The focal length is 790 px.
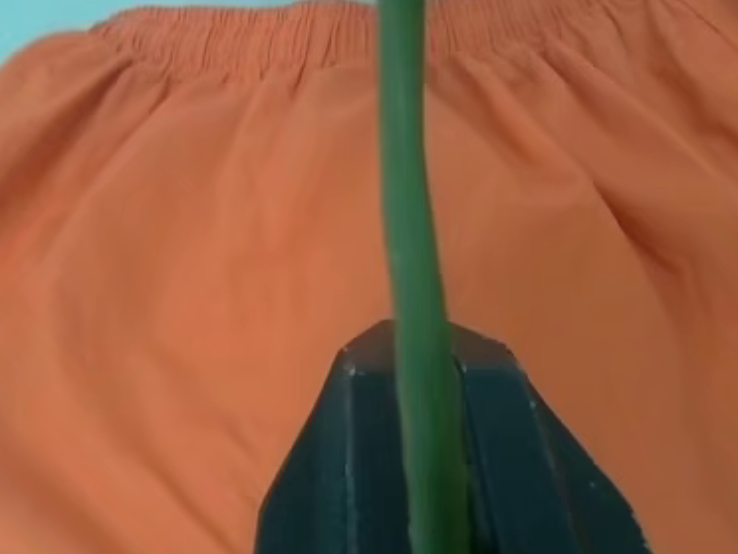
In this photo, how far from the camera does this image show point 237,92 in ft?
0.764

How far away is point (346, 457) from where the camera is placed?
6.5 cm

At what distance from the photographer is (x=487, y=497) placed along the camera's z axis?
0.206 feet

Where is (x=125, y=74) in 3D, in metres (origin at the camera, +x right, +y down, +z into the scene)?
(-0.074, -0.062, 0.240)

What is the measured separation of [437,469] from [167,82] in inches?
7.97

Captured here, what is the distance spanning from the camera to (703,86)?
211 mm

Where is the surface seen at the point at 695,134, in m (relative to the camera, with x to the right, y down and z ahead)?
(0.085, -0.037, 0.209)

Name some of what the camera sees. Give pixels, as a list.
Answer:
- wire hanger [409, 130]

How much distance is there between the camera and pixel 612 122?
21.3 cm

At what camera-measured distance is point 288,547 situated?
0.061 metres

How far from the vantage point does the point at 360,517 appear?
0.060 metres

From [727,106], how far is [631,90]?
0.024m

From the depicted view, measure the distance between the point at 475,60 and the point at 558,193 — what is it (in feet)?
0.184

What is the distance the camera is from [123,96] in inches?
9.37
